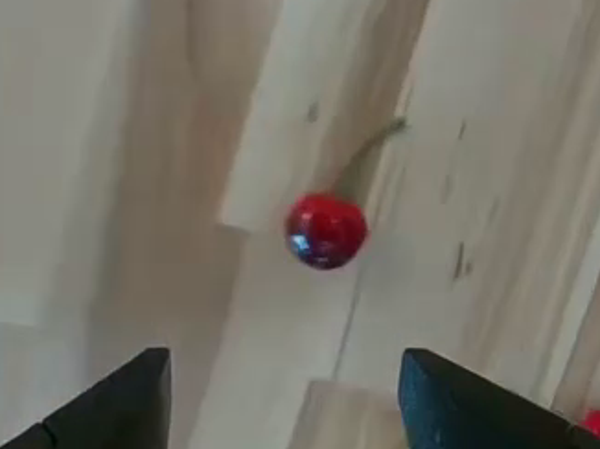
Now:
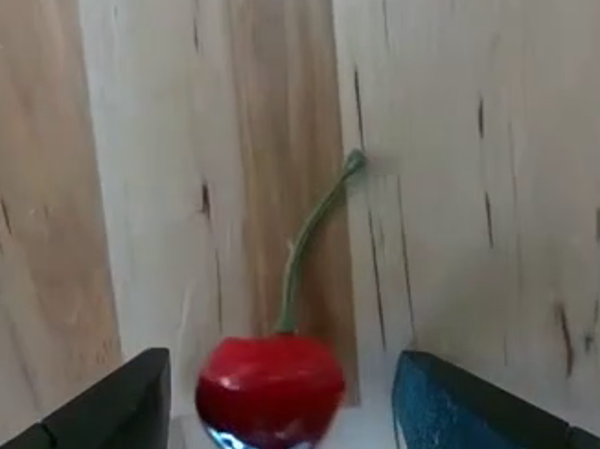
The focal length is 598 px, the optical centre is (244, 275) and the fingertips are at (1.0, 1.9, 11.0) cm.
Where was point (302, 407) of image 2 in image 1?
[342, 236]
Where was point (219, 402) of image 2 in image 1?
[298, 223]
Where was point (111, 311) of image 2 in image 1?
[238, 156]
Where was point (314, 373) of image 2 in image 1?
[348, 218]
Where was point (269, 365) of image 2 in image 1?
[329, 207]
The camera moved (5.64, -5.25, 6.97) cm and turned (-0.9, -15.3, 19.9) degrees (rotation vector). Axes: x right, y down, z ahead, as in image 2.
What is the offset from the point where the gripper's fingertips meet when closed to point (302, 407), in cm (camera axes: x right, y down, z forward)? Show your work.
In image 1: (342, 236)
Lens distortion: small
With the camera's turn undone = (342, 236) rotated by (0.9, 15.3, -19.9) degrees = (491, 160)
Parallax in y = 160 − 407 = -247 px
Pixels from centre = 160 − 275 = -115 px
Depth = (focal length × move down − pixels from centre × move ahead) ÷ parallax = (598 × (-5.25) − (-115) × 6.97) ÷ (-247) = (-3139.5 − (-801.55)) ÷ (-247) = -2337.95 ÷ (-247) = 9.5 cm
Right of the camera = (x − centre x) × depth ÷ focal length = (302 − 244) × 9.5 ÷ 598 = 0.9 cm
Down from the camera = (y − centre y) × depth ÷ focal length = (407 − 275) × 9.5 ÷ 598 = 2.1 cm
From the fingertips = (right, down, depth) − fingertips = (0.9, 2.1, 9.5) − (1.0, 1.9, 11.0) = (-0.1, 0.2, -1.5) cm
Between the fingers? yes
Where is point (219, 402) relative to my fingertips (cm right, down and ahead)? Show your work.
In image 1: (298, 223)
Lens distortion: small
With the camera's turn undone = (298, 223) rotated by (0.9, 15.3, -19.9) degrees = (439, 166)
Parallax in y = 166 − 402 = -236 px
Pixels from centre = 166 − 275 = -109 px
Depth = (focal length × move down − pixels from centre × move ahead) ÷ parallax = (598 × (-5.25) − (-109) × 6.97) ÷ (-236) = (-3139.5 − (-759.73)) ÷ (-236) = -2379.77 ÷ (-236) = 10.1 cm
Right of the camera = (x − centre x) × depth ÷ focal length = (219 − 244) × 10.1 ÷ 598 = -0.4 cm
Down from the camera = (y − centre y) × depth ÷ focal length = (402 − 275) × 10.1 ÷ 598 = 2.1 cm
From the fingertips = (right, down, depth) − fingertips = (-0.4, 2.1, 10.1) − (1.0, 1.9, 11.0) = (-1.4, 0.2, -0.9) cm
Between the fingers? yes
